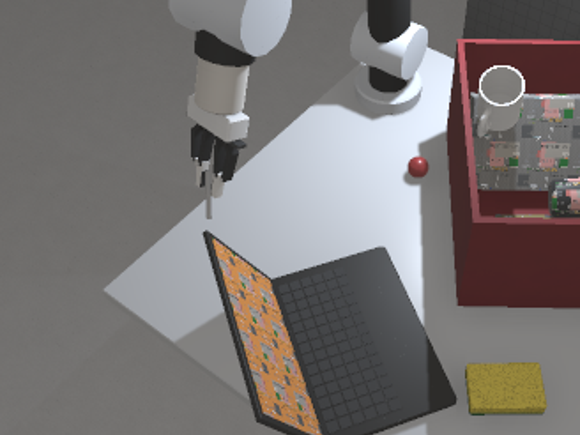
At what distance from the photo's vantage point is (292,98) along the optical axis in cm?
239.6

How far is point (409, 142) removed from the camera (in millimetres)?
1367

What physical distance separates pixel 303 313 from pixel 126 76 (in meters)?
1.627

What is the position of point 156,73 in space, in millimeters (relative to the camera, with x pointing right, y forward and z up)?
(-452, 2523, 493)

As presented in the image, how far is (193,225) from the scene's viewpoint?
1284 mm

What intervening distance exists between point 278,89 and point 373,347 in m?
1.489

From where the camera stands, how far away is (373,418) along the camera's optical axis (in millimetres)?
1020

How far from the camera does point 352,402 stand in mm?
1037

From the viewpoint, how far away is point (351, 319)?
3.685 feet

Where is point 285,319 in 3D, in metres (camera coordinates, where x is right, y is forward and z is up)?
(-0.006, 1.135, -0.160)

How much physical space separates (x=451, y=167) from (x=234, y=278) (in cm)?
46.5

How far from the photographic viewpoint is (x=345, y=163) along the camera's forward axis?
4.417 ft

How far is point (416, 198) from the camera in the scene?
127.9cm

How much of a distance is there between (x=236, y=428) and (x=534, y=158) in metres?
0.952
